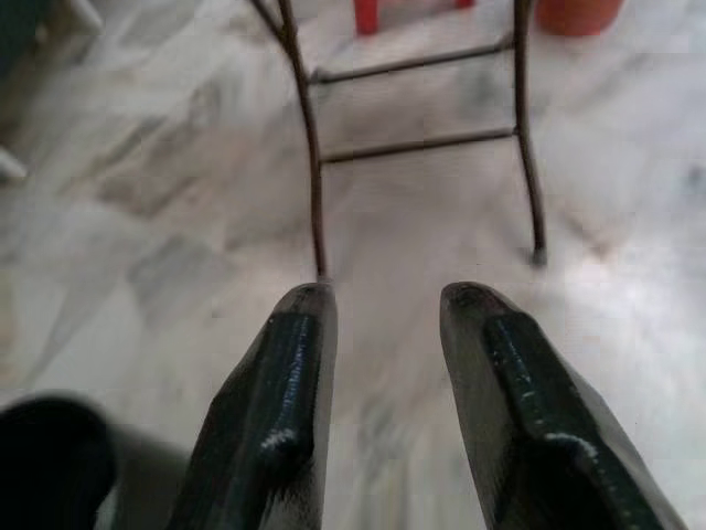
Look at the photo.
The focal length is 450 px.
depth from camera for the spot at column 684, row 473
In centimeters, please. 61.6 centimeters
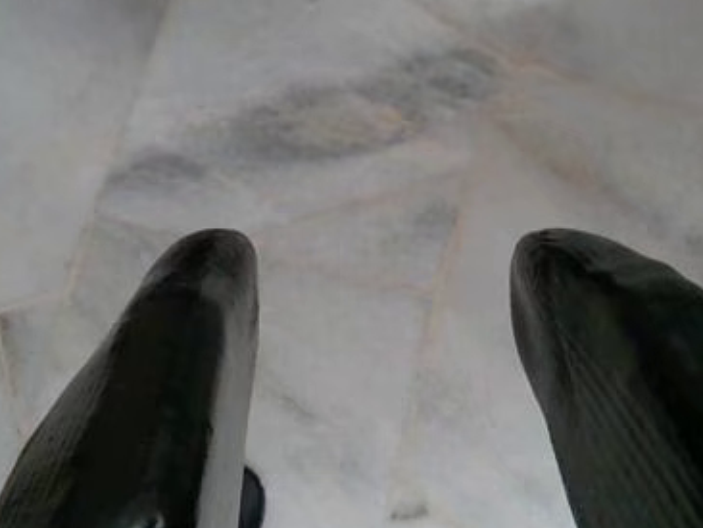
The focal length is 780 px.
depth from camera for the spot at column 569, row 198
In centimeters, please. 75.9 centimeters
